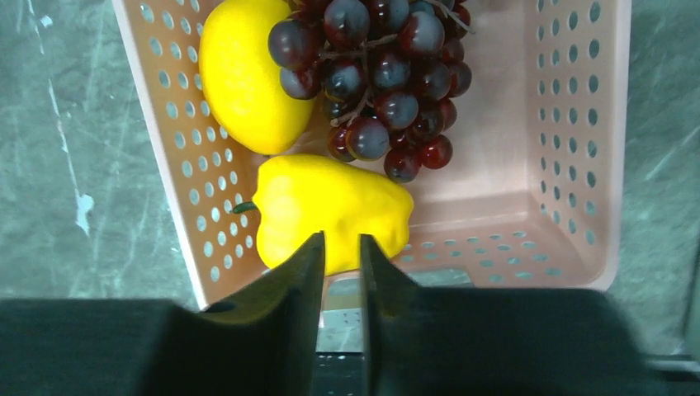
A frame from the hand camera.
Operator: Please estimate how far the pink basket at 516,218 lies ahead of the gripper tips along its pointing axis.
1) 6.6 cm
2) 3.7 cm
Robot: 1
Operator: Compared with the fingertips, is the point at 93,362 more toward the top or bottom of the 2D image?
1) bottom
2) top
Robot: 1
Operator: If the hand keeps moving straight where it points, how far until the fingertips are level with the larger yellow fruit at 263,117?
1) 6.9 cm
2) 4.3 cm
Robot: 1
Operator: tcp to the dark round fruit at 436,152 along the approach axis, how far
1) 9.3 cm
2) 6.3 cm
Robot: 2
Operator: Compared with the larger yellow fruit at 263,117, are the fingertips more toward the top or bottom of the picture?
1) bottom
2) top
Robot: 1
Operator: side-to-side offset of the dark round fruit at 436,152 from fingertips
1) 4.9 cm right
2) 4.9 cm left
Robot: 1
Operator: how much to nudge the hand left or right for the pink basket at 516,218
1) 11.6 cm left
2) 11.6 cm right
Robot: 2
